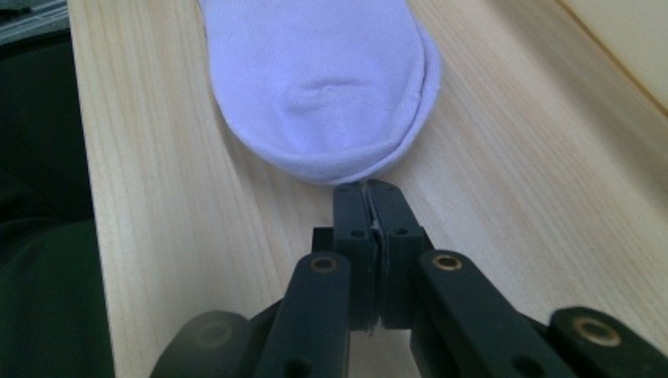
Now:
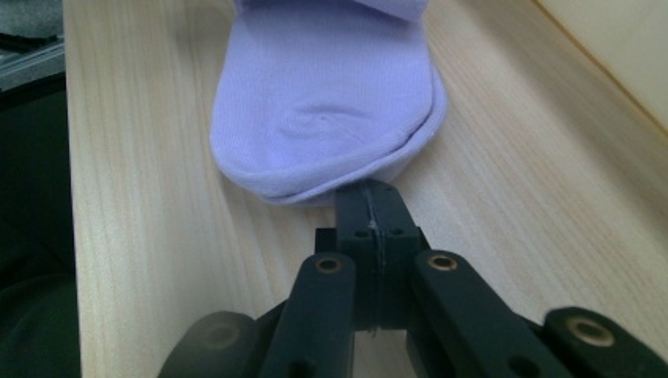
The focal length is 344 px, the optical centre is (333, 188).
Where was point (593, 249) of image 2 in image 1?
[550, 153]
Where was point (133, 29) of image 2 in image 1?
out of view
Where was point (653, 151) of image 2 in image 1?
[603, 76]
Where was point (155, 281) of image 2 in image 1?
[164, 183]
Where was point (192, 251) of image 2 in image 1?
[198, 158]
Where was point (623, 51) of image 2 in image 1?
out of view
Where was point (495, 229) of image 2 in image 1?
[469, 137]
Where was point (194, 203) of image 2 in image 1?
[199, 119]
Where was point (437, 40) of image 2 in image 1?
out of view
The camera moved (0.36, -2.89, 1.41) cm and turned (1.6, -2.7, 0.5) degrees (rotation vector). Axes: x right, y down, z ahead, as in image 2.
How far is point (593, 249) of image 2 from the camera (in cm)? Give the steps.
Same point in image 1: (550, 153)
Lens distortion: small
With the camera's turn undone = (550, 153) rotated by (-1.6, 2.7, -0.5) degrees = (572, 160)
Disparity in y = 160 - 249 = -89 px
Pixels from centre = 160 - 188 = -28 px
Depth = (focal length * move down - pixels from centre * move ahead) / disparity = (344 * (-2.89) - (-28) * 1.41) / (-89) = (-994.16 - (-39.48)) / (-89) = -954.68 / (-89) = 10.7 cm
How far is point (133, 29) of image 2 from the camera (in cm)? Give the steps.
Same point in image 1: out of view, so can't triangulate
Estimated depth ≈ 16.8 cm
